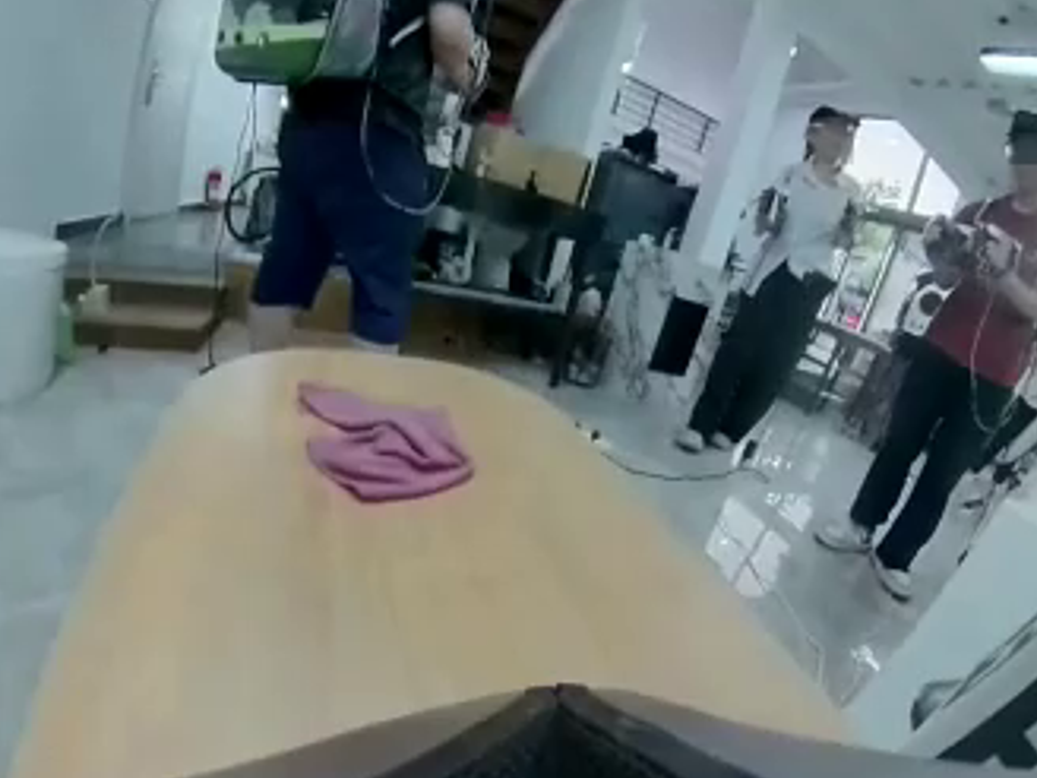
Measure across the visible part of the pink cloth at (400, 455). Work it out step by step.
Physical size ~ 15.0 cm
Edge pixels: (321, 439), (473, 471)
Size in the image = sqrt((473 - 321)**2 + (471 - 439)**2) = 155 px
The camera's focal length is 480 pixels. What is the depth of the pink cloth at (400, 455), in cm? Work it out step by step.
Depth = focal length * physical size / size in the image = 480 * 15.0 / 155 = 46.5 cm
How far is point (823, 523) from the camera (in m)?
1.78
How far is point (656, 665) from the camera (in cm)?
31.2
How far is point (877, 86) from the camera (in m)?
2.59
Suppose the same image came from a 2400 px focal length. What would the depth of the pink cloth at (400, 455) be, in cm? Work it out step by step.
Depth = focal length * physical size / size in the image = 2400 * 15.0 / 155 = 232.3 cm
